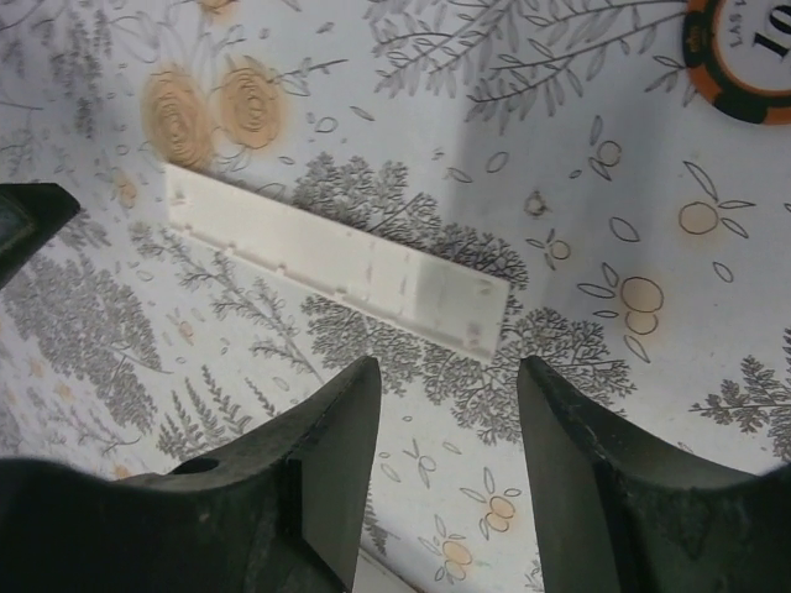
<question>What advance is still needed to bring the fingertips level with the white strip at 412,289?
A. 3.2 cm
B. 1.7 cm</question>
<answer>A.</answer>
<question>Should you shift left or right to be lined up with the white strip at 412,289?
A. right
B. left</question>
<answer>B.</answer>
